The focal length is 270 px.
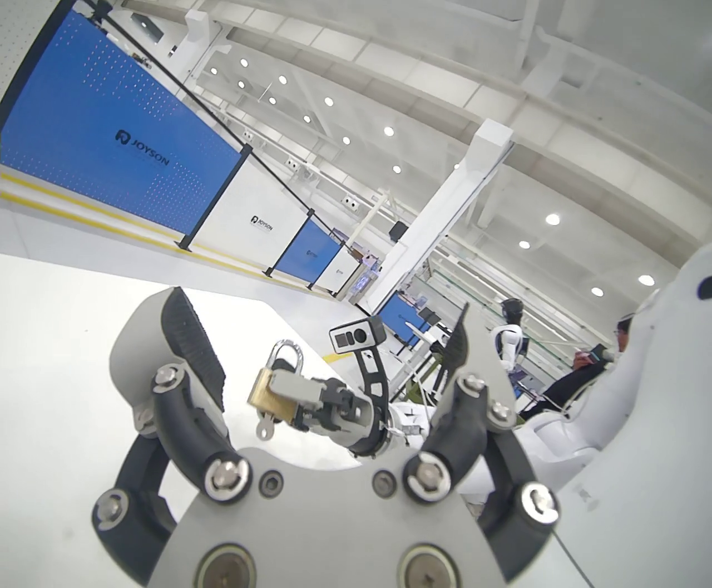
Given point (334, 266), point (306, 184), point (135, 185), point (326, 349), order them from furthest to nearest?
point (306, 184)
point (334, 266)
point (326, 349)
point (135, 185)

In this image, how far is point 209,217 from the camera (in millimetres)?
2574

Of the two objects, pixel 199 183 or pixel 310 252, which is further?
pixel 310 252

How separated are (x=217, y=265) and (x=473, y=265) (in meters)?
5.48

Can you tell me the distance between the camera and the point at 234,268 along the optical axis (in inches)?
118.70

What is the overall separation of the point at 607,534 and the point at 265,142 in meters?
7.97

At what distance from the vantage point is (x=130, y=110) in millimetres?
1597

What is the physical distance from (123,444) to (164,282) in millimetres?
1815

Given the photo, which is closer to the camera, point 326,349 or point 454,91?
point 326,349

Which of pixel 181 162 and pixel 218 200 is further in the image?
pixel 218 200

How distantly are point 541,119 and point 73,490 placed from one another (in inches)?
250.06

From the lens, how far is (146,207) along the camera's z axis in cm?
206.0

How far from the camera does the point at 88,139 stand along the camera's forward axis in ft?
4.97

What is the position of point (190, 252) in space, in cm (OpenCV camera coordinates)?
(-139.0, -42.8, 249.5)

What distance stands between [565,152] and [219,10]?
27.454 feet

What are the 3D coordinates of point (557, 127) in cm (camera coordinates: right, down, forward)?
(371.0, -286.6, 419.0)

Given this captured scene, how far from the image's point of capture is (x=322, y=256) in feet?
15.46

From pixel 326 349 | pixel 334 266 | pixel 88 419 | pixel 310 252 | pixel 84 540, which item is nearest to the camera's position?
pixel 84 540

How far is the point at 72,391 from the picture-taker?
0.26m

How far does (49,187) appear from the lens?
1506 mm

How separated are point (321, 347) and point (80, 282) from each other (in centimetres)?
253.7

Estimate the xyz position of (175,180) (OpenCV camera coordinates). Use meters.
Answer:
(-1.309, -0.947, 2.103)

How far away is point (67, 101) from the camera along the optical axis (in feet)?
4.33
